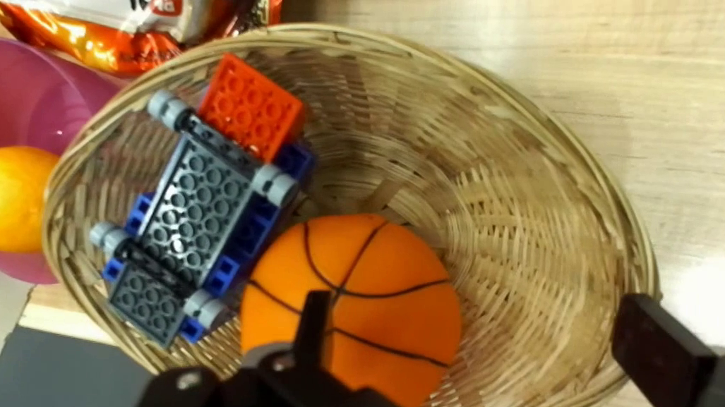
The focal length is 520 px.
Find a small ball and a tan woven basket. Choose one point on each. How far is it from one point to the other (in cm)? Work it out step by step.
Small ball: pixel (387, 282), depth ≈ 18.4 cm
Tan woven basket: pixel (549, 177), depth ≈ 18.3 cm
Offset in the image plane ≈ 6.8 cm
Depth offset = 18.4 - 18.3 = 0.1 cm
Distance = √(offset in the image plane² + depth offset²) = √(6.8² + 0.1²) = 6.8 cm
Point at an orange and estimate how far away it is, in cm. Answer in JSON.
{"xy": [7, 199], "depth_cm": 24.9}
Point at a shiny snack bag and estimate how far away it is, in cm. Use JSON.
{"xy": [112, 35], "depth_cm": 22.3}
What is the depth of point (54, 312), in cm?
33.3
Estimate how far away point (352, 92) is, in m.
0.20
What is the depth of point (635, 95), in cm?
20.4
